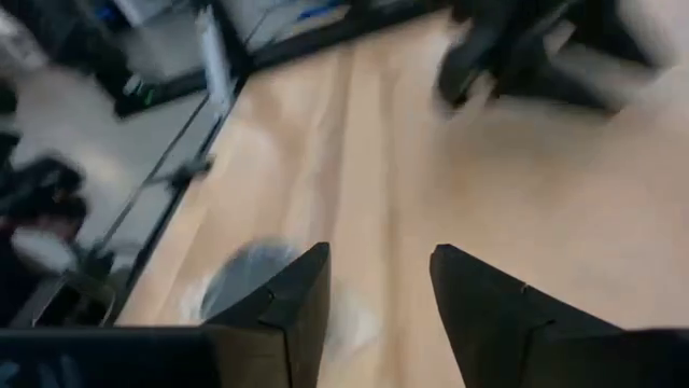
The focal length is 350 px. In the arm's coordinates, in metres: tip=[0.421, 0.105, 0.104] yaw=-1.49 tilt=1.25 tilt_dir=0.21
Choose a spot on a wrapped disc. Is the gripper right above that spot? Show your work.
Wrapped disc: pixel (242, 282)
Spot straight below the gripper: (442, 385)
Gap right in the picture ≈ -0.131 m
Gap up in the picture ≈ 0.087 m
Picture right, in the arm's axes = (cos(yaw), sin(yaw)) = (cos(-1.49), sin(-1.49)) = (0.081, -0.997)
Picture up, in the arm's axes = (-sin(yaw), cos(yaw)) = (0.997, 0.081)
Move = gap right · picture right + gap up · picture up = -0.131 · (0.081, -0.997) + 0.087 · (0.997, 0.081) = (0.076, 0.138) m
Target = tip + move = (0.421, 0.105) + (0.076, 0.138) = (0.497, 0.243) m
Length of the move = √(0.076² + 0.138²) = 0.158 m
Lined up (within 0.02 m)? 0.158 ≥ 0.02, so no
